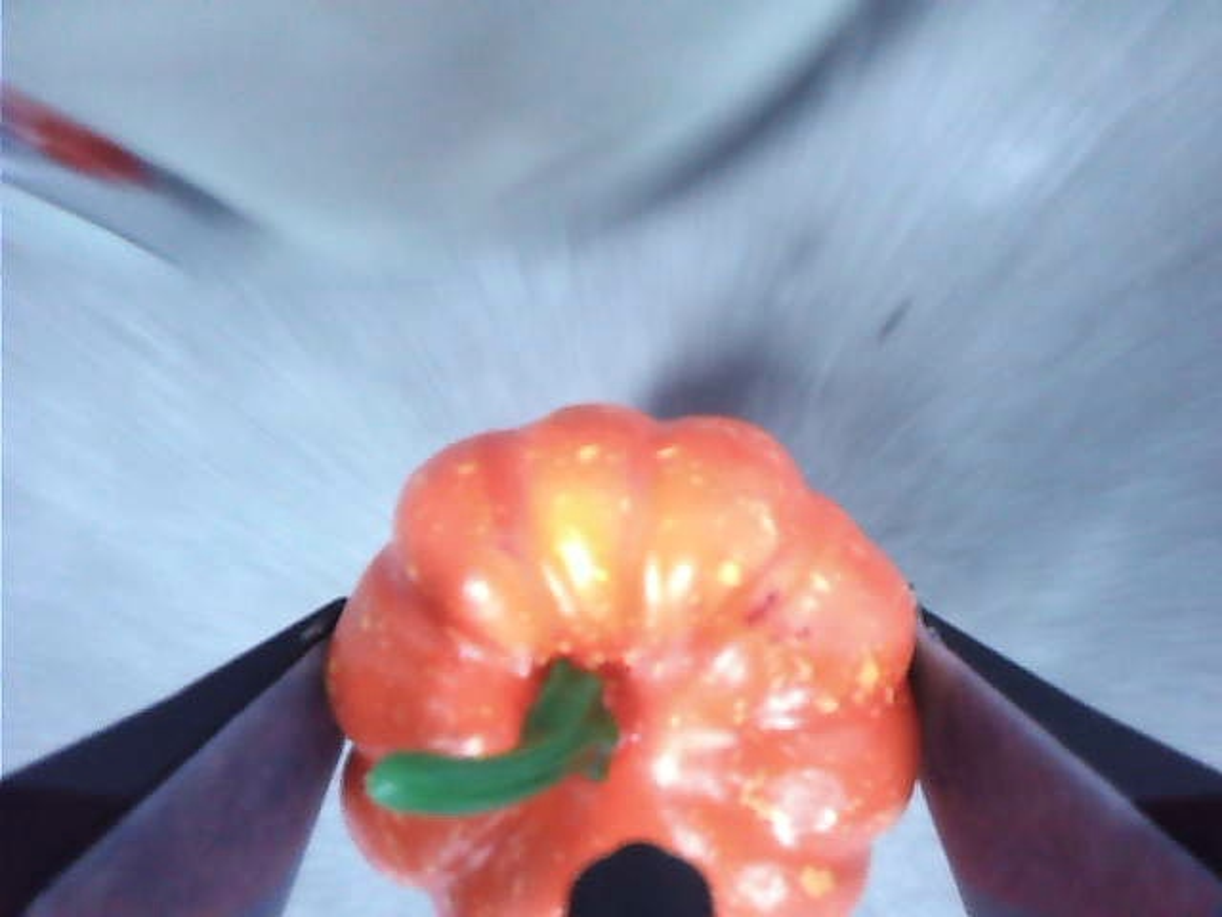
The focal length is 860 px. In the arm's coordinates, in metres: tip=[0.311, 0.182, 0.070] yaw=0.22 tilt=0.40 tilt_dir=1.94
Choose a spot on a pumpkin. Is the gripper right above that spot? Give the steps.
Pumpkin: at (631, 669)
Going straight down, the gripper lands at: (625, 622)
Error right in the image ≈ 0.002 m
Error up in the image ≈ 0.001 m
Image right, in the arm's axes = (cos(yaw), sin(yaw)) = (cos(0.22), sin(0.22)) = (0.976, 0.218)
Image up, in the arm's axes = (-sin(yaw), cos(yaw)) = (-0.218, 0.976)
Move = error right × image right + error up × image up = 0.002 × (0.976, 0.218) + 0.001 × (-0.218, 0.976) = (0.002, 0.001) m
New position = tip + move = (0.311, 0.182) + (0.002, 0.001) = (0.313, 0.183) m
Length of the move = √(0.002² + 0.001²) = 0.002 m
Lined up (within 0.02 m)? 0.002 < 0.02, so yes
